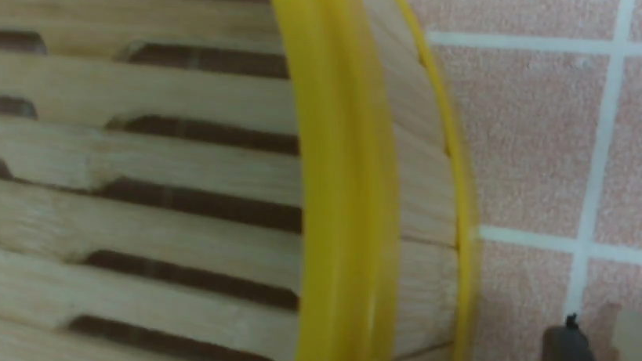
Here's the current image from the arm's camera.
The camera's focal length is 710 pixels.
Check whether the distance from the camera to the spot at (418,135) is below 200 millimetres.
Yes.

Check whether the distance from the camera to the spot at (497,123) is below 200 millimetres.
Yes.

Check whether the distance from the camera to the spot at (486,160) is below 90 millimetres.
No.

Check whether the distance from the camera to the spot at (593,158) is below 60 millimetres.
No.

